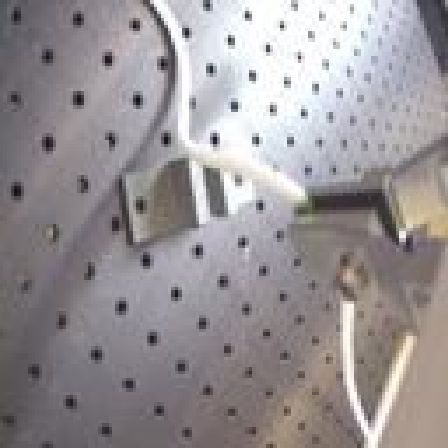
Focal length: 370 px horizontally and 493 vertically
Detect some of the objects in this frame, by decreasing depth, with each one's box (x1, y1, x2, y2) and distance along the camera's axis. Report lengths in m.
1. white cable: [371, 332, 416, 441], 0.375 m
2. metal bracket: [122, 158, 256, 245], 0.203 m

